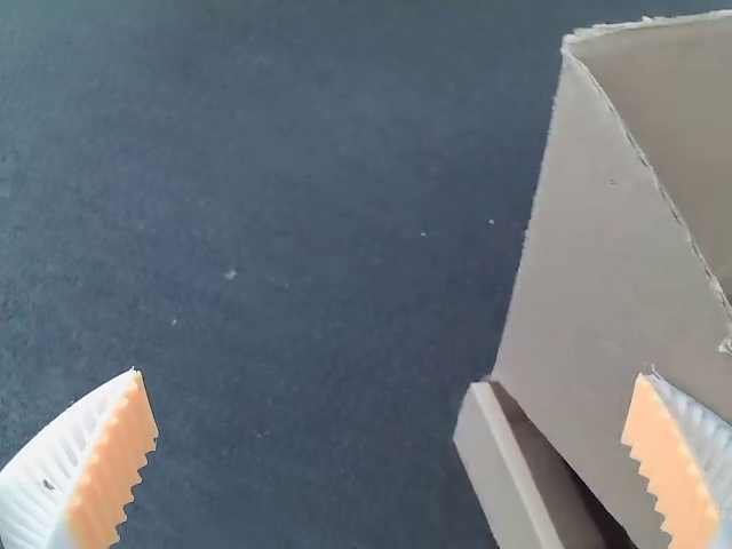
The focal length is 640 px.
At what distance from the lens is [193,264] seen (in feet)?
0.971

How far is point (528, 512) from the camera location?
0.173 metres

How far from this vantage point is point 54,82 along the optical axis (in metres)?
0.342

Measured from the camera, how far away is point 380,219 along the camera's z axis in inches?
12.09

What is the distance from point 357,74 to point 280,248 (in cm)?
11.5

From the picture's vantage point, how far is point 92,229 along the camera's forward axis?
30.2cm

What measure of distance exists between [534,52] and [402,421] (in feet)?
0.762

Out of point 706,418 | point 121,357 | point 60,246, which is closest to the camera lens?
point 706,418

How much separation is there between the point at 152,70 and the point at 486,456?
297mm

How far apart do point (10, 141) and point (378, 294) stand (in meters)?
0.262

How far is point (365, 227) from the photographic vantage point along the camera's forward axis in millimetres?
305

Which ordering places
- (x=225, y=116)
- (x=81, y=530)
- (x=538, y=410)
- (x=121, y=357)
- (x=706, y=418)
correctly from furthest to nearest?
(x=225, y=116) > (x=121, y=357) > (x=538, y=410) > (x=706, y=418) > (x=81, y=530)

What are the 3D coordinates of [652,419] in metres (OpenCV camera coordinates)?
(0.051, 0.026, 0.112)

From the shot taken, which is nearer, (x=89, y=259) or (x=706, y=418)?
(x=706, y=418)

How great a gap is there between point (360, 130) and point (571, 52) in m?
0.216

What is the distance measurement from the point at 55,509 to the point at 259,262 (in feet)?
0.726

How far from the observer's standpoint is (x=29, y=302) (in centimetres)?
28.6

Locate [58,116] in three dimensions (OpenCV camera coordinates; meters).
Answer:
(-0.212, -0.107, 0.331)

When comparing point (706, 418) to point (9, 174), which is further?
point (9, 174)

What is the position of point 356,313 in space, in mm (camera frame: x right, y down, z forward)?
(-18, 13, 289)

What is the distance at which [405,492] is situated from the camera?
260mm

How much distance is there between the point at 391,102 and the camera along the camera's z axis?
1.097 ft

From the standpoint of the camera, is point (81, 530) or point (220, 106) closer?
point (81, 530)
